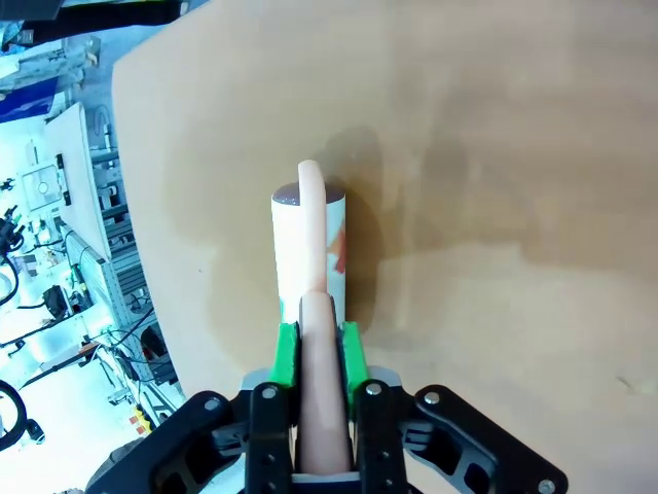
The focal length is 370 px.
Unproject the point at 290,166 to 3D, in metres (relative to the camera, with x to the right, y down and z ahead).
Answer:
(-0.027, -0.059, 0.248)

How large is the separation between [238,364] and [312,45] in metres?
0.35

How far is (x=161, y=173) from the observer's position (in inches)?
14.89

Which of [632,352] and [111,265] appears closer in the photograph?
[632,352]

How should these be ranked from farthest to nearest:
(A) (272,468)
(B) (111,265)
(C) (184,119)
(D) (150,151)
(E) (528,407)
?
(B) (111,265) > (D) (150,151) > (C) (184,119) > (E) (528,407) > (A) (272,468)

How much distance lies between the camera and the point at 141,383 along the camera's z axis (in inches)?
58.89

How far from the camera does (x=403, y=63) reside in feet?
0.56

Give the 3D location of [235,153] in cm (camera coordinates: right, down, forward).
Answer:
(-7.4, -7.9, 28.1)

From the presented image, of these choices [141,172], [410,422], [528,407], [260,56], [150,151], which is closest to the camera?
[410,422]

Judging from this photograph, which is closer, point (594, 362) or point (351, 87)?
point (594, 362)

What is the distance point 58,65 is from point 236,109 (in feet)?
11.87

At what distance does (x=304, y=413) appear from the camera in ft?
0.41

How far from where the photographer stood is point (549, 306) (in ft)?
0.54

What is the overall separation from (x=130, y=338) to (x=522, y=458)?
158.9 centimetres

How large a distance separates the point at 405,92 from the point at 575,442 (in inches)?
9.01

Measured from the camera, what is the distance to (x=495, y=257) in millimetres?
177

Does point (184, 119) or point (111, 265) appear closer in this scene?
point (184, 119)

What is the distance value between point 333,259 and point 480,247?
0.278ft

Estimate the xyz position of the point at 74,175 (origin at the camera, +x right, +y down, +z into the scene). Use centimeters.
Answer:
(-110.0, -33.6, 131.6)

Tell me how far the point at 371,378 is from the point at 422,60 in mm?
148

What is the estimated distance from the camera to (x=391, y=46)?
17.0 cm

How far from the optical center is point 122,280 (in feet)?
4.27

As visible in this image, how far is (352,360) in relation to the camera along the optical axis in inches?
5.51
